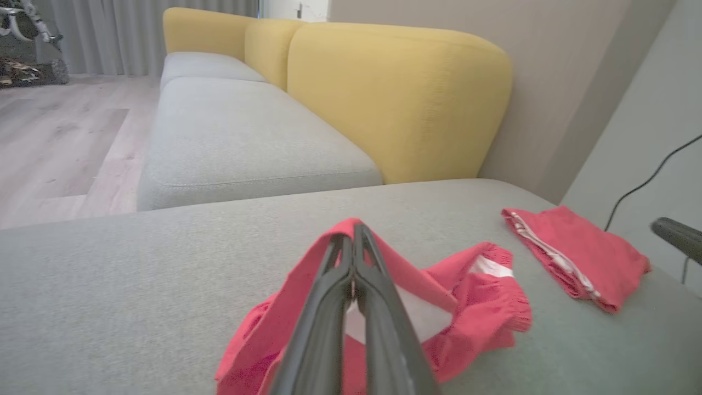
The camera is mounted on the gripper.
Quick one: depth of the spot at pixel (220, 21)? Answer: 2190 mm
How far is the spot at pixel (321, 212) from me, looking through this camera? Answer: 413 mm
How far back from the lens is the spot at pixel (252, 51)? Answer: 2040 mm
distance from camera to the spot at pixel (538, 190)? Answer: 735 mm
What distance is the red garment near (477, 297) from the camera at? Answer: 238 mm
